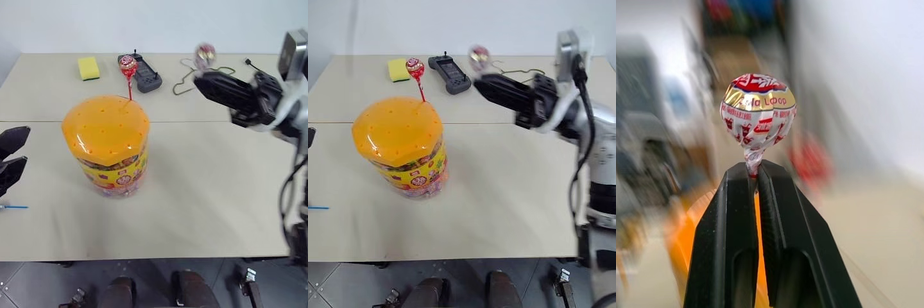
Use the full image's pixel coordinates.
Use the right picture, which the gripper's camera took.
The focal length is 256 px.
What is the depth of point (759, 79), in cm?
9.5
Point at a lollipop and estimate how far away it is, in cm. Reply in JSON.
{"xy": [758, 109], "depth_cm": 8.7}
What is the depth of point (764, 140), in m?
0.09
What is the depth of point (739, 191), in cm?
7.4
